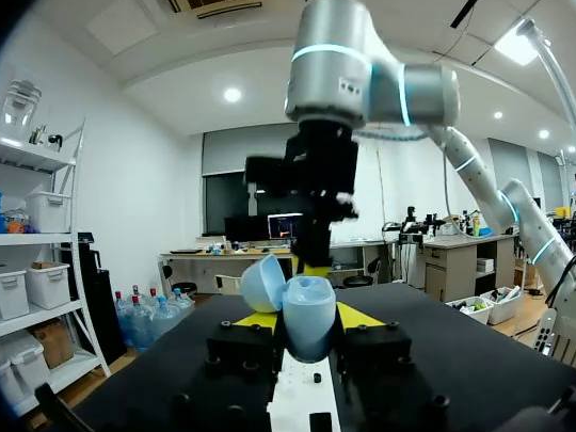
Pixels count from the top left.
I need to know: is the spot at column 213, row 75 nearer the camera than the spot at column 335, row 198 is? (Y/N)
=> N.
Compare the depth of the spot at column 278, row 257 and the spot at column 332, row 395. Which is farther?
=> spot at column 278, row 257
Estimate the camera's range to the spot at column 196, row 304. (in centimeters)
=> 248
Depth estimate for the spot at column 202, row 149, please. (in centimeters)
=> 320
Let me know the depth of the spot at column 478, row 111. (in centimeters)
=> 204
